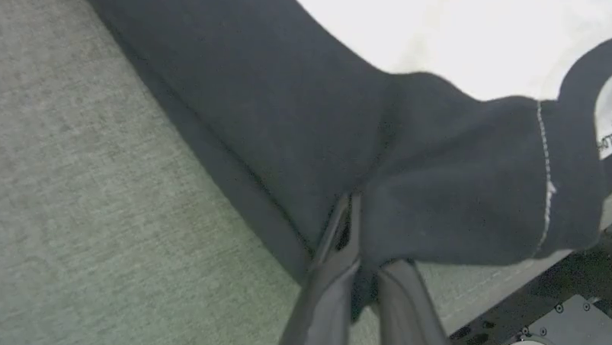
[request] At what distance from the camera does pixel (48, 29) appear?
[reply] About 121 mm
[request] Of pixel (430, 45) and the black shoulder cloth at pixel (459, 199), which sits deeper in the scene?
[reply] Pixel (430, 45)
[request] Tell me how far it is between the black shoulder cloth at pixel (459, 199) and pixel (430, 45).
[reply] About 64 mm
